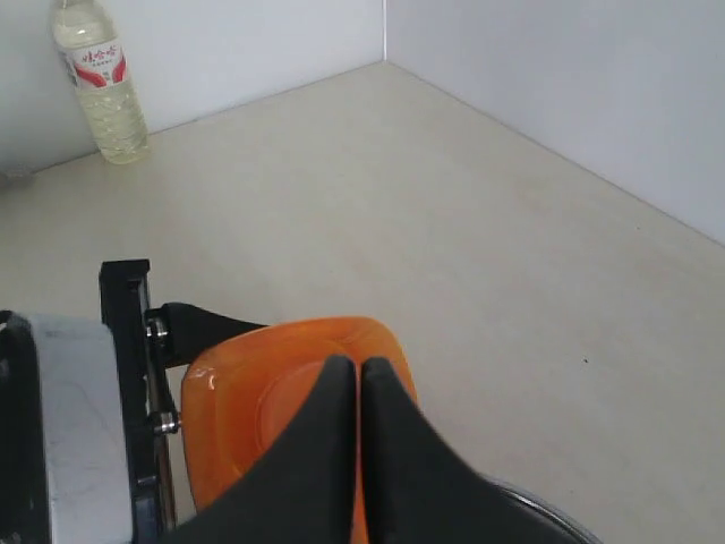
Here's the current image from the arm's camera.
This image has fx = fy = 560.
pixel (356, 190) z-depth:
705 mm.
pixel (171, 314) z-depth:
255 mm.
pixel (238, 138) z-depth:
822 mm.
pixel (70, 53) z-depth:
618 mm.
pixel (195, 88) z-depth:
780 mm.
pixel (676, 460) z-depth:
409 mm.
